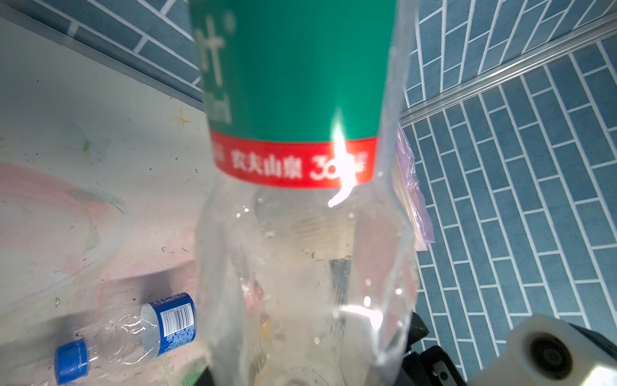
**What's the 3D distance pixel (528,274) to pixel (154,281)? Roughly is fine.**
31 in

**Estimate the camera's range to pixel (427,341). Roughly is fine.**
25 in

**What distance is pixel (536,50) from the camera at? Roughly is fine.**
20 in

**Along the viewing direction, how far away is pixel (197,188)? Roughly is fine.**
15 in

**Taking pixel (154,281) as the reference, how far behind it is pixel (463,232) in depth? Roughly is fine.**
12 in

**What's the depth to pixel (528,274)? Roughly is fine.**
20 in

